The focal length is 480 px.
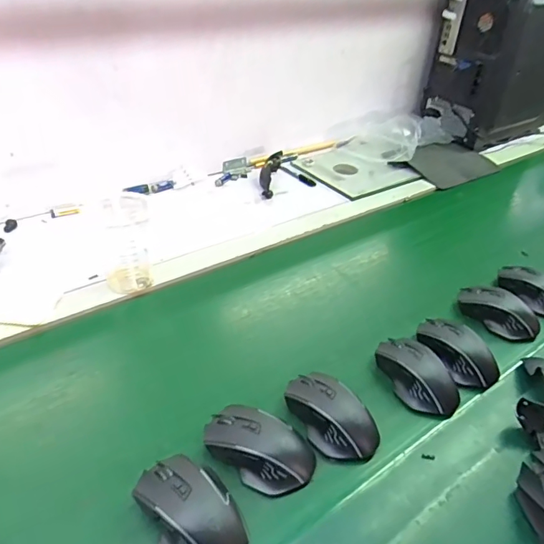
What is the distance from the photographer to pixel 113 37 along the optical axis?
768mm

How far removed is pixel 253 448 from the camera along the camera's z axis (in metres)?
0.472

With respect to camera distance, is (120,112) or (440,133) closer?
(120,112)

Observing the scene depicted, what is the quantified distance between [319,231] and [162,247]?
0.275m

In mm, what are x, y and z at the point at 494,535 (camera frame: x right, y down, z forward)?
(211, 250, 447)

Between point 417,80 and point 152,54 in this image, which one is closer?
point 152,54

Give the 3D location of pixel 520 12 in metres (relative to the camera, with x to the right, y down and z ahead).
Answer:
(0.535, -0.561, 1.021)

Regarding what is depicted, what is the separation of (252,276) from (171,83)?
1.265 ft

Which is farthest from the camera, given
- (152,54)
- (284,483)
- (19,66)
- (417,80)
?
(417,80)

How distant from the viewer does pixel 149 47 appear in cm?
81.0

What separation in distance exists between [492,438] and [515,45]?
96.6 centimetres

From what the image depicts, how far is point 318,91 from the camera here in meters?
1.082

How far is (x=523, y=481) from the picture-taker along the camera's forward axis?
460 mm

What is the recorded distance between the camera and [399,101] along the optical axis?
4.180ft

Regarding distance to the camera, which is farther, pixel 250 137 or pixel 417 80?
pixel 417 80

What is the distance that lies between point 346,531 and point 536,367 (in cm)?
32.6

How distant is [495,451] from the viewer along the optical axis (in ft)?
1.705

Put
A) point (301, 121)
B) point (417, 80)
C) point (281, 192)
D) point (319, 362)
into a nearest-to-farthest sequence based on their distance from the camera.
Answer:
point (319, 362) → point (281, 192) → point (301, 121) → point (417, 80)

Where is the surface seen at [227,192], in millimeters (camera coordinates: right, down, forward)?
(-90, -160, 981)

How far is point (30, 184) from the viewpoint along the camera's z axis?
0.825m

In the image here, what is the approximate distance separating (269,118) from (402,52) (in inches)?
15.76

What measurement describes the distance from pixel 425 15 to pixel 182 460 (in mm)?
1134

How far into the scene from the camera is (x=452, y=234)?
101.1 cm
